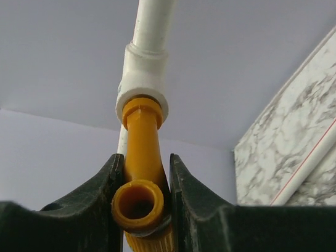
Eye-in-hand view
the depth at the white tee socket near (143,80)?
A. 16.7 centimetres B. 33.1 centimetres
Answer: A
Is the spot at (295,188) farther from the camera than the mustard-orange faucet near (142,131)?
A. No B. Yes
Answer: B
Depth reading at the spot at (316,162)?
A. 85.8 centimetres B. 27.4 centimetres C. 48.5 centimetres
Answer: C
